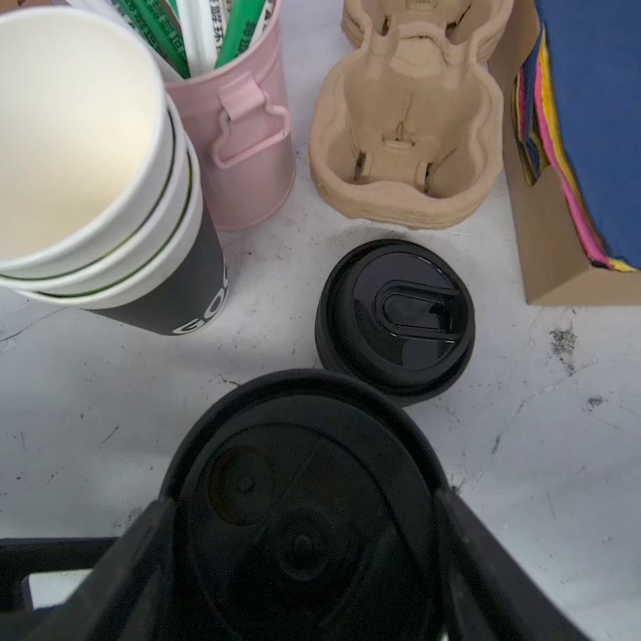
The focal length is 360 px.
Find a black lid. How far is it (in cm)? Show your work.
Pixel: (393, 330)
Opposite edges: (326, 284), (470, 354)
Apparent size = sqrt((470 - 326)**2 + (354 - 284)**2) = 160 px
Real size ~ 8.5 cm
Depth = focal length * real size / apparent size = 360 * 8.5 / 160 = 19.1 cm
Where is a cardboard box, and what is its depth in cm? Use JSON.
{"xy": [561, 276], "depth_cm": 20.0}
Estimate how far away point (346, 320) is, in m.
0.186
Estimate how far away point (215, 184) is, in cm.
20.4
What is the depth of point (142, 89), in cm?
11.6
